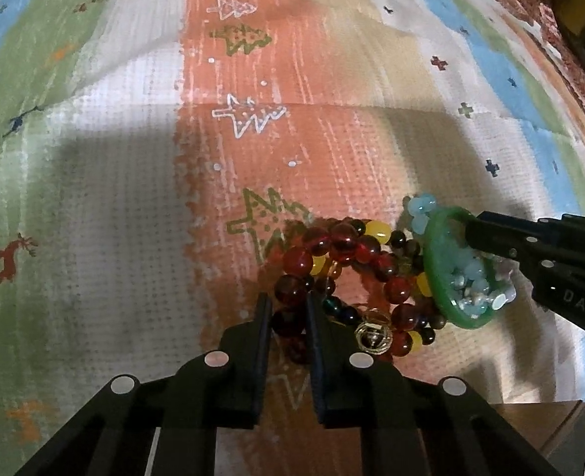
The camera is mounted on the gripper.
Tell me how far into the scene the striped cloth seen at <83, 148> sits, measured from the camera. 133 millimetres.
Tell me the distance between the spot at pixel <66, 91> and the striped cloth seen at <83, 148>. 49 millimetres.
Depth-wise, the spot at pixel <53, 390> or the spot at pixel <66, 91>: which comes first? The spot at pixel <53, 390>.
